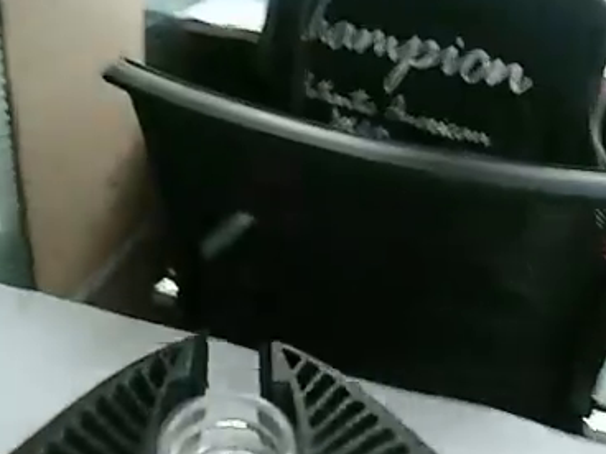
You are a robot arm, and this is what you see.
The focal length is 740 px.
Input: From the camera, how far is point <28, 347>?
Output: Looks like 59.3 cm.
Input: Depth reading at point <81, 32>?
Output: 127.5 cm, roughly.
Input: More than 230 cm between the camera and point <40, 209>? True or false?
Output: false
Input: Please give distance of point <28, 347> from point <63, 88>.
Output: Best guess: 75.6 cm.
Input: Point <313, 135> — depth?
Output: Around 57.5 cm.
Input: Is point <18, 329> less than 100 cm out from the lens? True or false?
Output: true
Input: Work out how far point <484, 120> is from the camera's viewpoint.
Output: The depth is 89.5 cm.
